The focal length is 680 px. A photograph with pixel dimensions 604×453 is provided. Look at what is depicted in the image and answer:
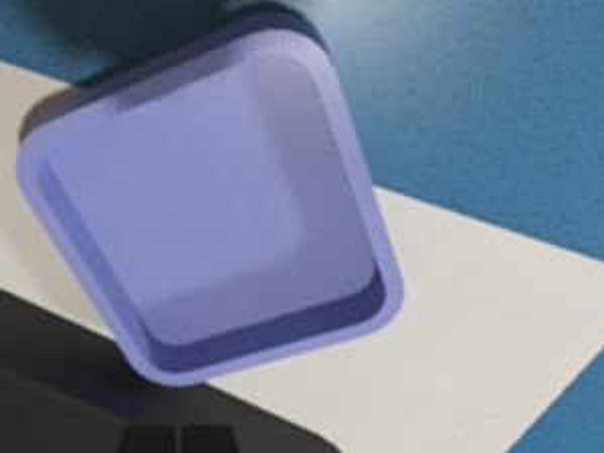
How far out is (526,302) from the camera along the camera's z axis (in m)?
0.336

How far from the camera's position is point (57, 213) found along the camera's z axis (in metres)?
0.271

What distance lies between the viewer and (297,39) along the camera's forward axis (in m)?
0.242

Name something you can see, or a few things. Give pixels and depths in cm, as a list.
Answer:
- tray (217, 205): 29.5 cm

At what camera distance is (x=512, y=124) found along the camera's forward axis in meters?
0.291

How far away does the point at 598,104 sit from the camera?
290 mm
